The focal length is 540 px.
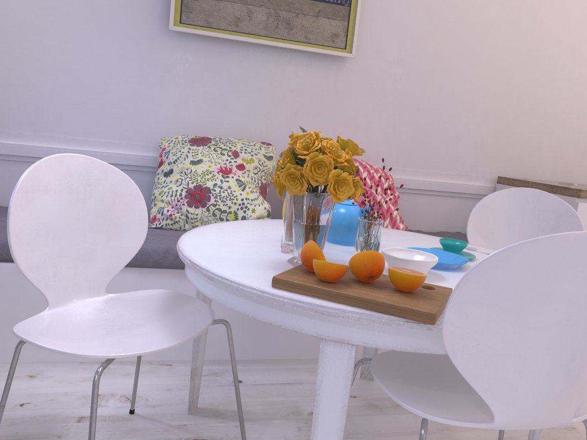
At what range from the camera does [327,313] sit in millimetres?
1062

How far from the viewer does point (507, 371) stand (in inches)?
39.1

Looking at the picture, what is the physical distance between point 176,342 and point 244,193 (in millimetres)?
1218

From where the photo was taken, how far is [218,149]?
2.52 meters

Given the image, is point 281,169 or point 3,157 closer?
point 281,169

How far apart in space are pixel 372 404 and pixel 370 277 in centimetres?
103

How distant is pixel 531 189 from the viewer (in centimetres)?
220

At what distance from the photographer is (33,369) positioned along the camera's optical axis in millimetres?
1989

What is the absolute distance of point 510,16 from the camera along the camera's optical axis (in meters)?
3.13

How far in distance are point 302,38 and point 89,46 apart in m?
1.05

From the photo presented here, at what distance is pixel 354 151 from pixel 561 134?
255 centimetres

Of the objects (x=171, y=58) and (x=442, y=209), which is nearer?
(x=171, y=58)

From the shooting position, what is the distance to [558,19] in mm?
3215

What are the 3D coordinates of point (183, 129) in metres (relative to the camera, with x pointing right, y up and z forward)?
(-0.57, 0.47, 2.75)

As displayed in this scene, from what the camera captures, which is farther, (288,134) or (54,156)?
(288,134)

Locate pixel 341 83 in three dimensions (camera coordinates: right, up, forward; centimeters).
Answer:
(26, 75, 293)

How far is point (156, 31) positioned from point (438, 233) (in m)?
1.89

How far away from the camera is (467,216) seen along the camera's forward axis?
329 centimetres

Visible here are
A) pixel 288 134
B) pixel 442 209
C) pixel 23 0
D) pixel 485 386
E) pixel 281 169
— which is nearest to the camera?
pixel 485 386

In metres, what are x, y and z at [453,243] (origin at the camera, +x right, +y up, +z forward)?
(0.50, -0.07, 1.66)

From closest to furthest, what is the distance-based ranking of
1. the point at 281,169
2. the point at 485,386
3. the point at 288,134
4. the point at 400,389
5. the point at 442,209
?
1. the point at 485,386
2. the point at 400,389
3. the point at 281,169
4. the point at 288,134
5. the point at 442,209

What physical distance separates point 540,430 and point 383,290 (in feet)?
2.53

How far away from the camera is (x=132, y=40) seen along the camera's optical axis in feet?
8.57
